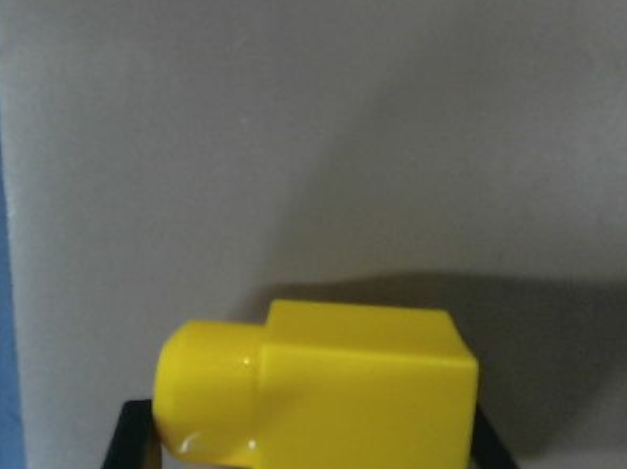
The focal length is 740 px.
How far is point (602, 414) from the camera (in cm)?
16.4
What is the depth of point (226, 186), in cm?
16.8
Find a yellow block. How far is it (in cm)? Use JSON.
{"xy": [344, 404], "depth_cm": 13.2}
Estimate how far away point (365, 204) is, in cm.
16.5
